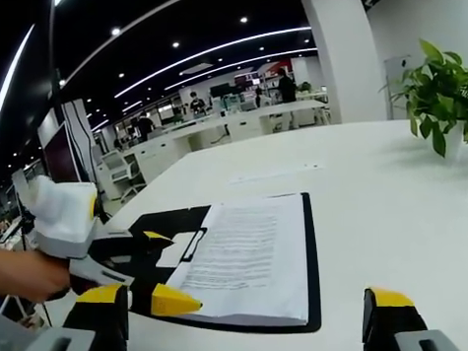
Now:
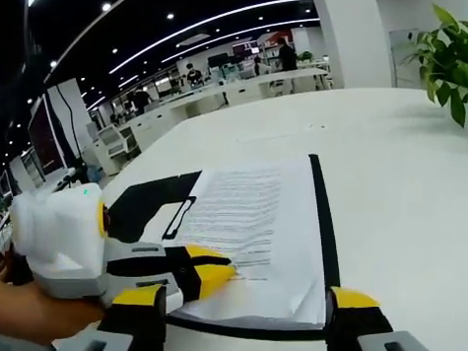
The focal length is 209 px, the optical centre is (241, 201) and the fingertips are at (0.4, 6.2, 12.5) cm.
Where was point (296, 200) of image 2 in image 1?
[289, 232]
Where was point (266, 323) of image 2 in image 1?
[265, 321]
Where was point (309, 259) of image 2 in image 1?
[298, 276]
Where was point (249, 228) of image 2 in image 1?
[252, 251]
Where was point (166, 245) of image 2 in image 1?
[184, 266]
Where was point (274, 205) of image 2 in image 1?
[272, 236]
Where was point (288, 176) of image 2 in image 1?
[283, 212]
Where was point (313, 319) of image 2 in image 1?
[300, 317]
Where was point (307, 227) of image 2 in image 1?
[297, 252]
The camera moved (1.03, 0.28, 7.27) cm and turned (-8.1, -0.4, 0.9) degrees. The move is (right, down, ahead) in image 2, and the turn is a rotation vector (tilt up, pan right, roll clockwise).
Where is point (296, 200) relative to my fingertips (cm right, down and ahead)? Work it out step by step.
Match in image 1: (289, 232)
Lens distortion: small
Corrected for the turn = (289, 232) rotated by (8.1, 0.4, -0.9) degrees = (290, 201)
Shift in x = 290 − 296 = -6 px, too small to triangulate
Estimated depth ≈ 26.5 cm
Right of the camera = (x − centre x) × depth / focal length = (296 − 241) × 26.5 / 209 = 7.0 cm
Down from the camera = (y − centre y) × depth / focal length = (200 − 201) × 26.5 / 209 = -0.1 cm
Offset = (right, down, depth) − fingertips = (7.0, -0.1, 26.5) − (0.4, 6.2, 12.5) = (6.6, -6.3, 14.0) cm
Between the fingers? no
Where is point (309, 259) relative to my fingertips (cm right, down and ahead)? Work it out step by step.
Match in image 1: (298, 276)
Lens distortion: too large to triangulate
Estimated depth ≈ 18.6 cm
Right of the camera ≈ 6.5 cm
Down from the camera ≈ 5.6 cm
Offset = (right, down, depth) − fingertips = (6.5, 5.6, 18.6) − (0.4, 6.2, 12.5) = (6.1, -0.6, 6.1) cm
Between the fingers? no
